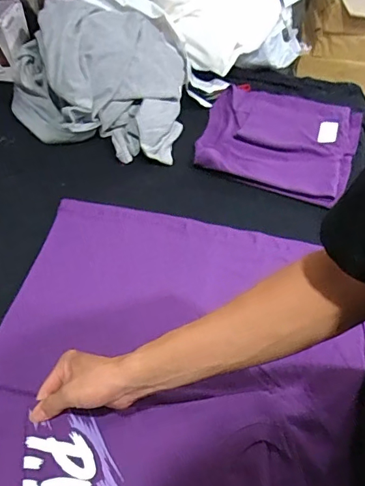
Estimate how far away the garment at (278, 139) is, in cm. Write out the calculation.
Edges: (208, 121), (353, 162)
Real size: about 29.5 cm
Size in the image = sqrt((353 - 208)^2 + (162 - 121)^2) = 151 px
Focal length: about 460 px
Depth = focal length * real size / size in the image = 460 * 29.5 / 151 = 89.9 cm
